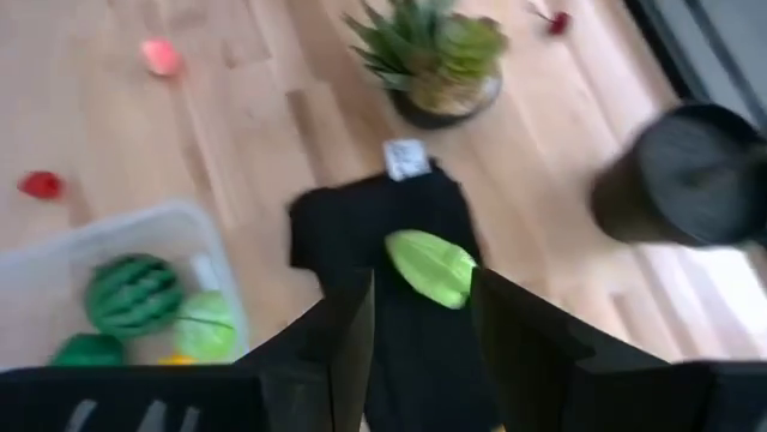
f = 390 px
Give the along-axis distance from the fingertip plane to the black cloth located at (x=396, y=228). Reply in plain English.
Roughly 8.5 in.
How far left/right must the TCP travel to sit in line with the black cloth located at (x=396, y=228)? Reply in plain English.
About 0.3 in to the left.
